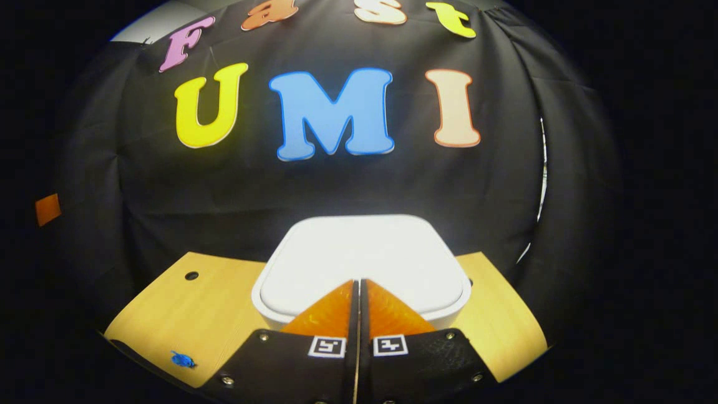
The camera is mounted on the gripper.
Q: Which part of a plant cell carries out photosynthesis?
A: Photosynthesis takes place in the chloroplasts.
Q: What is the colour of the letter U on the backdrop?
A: Yellow
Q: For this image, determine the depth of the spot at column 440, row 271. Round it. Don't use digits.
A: Seventeen centimetres.
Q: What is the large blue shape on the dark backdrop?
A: It is a cut-out of the letter M.
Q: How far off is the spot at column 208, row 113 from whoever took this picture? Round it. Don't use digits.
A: Forty-two centimetres.
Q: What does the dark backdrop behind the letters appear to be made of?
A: Black fabric
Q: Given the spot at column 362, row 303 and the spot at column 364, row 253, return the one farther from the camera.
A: The spot at column 364, row 253.
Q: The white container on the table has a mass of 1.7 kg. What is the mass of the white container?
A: The mass of the white container is 1.7 kg.
